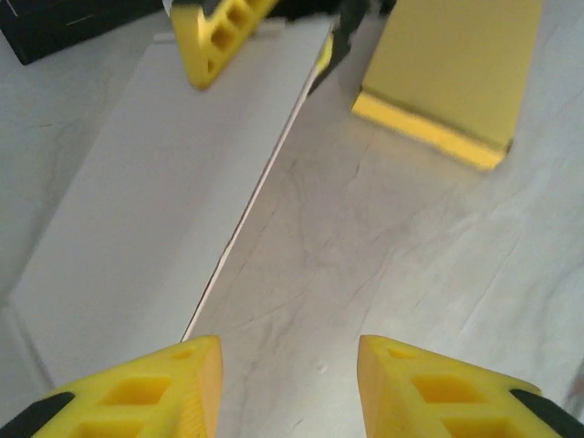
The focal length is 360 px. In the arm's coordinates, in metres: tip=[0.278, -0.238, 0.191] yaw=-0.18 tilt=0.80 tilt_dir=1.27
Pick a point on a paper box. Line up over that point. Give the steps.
Paper box: at (156, 210)
Going straight down, the gripper lands at: (259, 349)
Gap right in the picture ≈ -0.051 m
Gap up in the picture ≈ 0.059 m
Picture right, in the arm's axes = (cos(yaw), sin(yaw)) = (cos(-0.18), sin(-0.18)) = (0.984, -0.179)
Picture up, in the arm's axes = (-sin(yaw), cos(yaw)) = (0.179, 0.984)
Move = gap right · picture right + gap up · picture up = -0.051 · (0.984, -0.179) + 0.059 · (0.179, 0.984) = (-0.040, 0.067) m
New position = tip + move = (0.278, -0.238) + (-0.040, 0.067) = (0.238, -0.171) m
Distance to move = √((-0.040)² + 0.067²) = 0.078 m
Lined up already (within 0.02 m)? 0.078 ≥ 0.02, so no
